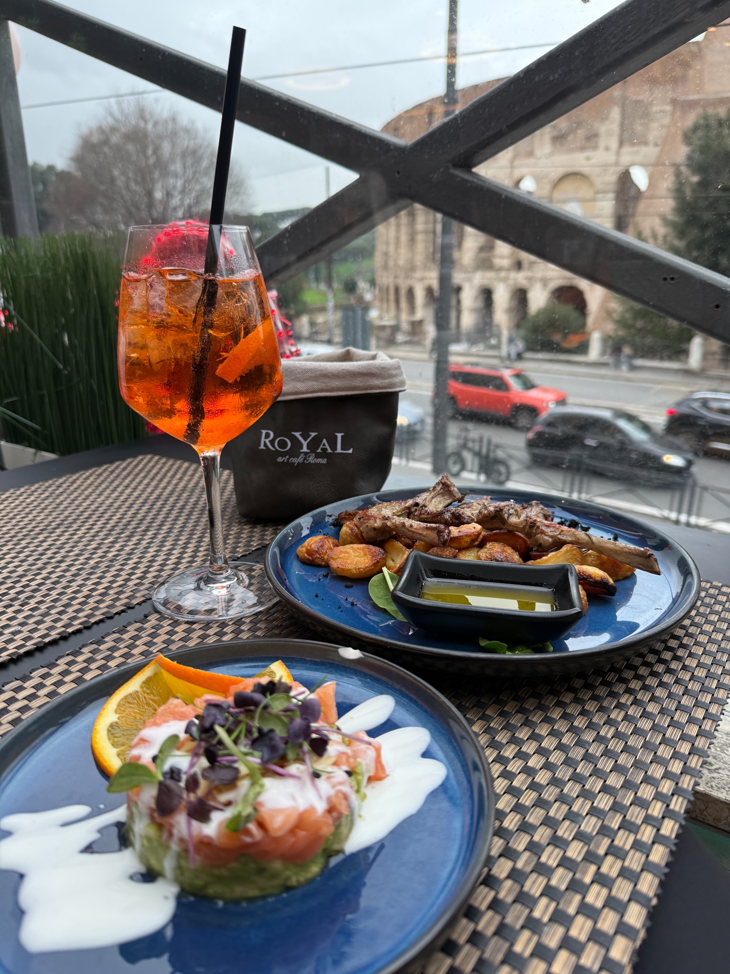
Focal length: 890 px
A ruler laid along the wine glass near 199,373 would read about 0.233 metres.
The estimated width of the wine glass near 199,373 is 0.093 metres.
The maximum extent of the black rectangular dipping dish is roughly 0.098 metres.
